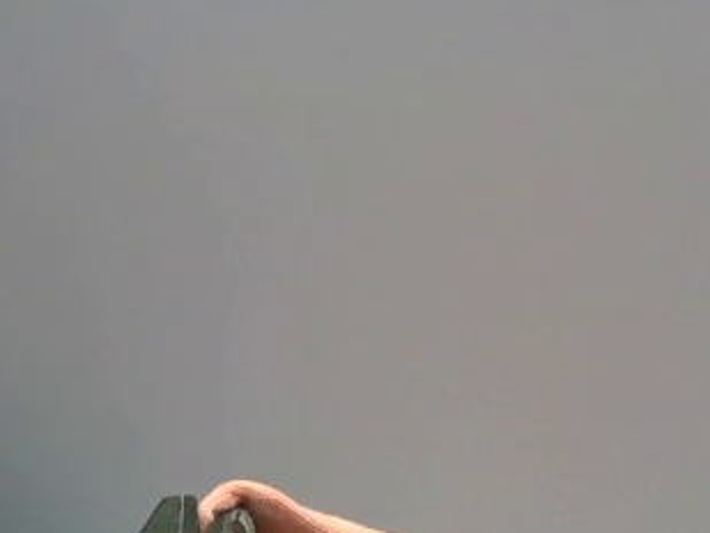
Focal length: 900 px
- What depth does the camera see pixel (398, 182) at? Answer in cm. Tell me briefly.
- Pixel (398, 182) lies at roughly 63.5 centimeters from the camera.
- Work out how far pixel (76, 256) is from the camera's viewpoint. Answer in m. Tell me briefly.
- Pixel (76, 256) sits 0.662 meters from the camera.
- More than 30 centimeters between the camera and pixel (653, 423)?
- yes
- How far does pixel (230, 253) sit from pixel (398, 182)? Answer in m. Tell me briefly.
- Pixel (398, 182) and pixel (230, 253) are 0.131 meters apart.
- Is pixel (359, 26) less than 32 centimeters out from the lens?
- no
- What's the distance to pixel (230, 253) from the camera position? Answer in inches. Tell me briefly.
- Along the camera's viewing axis, pixel (230, 253) is 25.9 inches out.
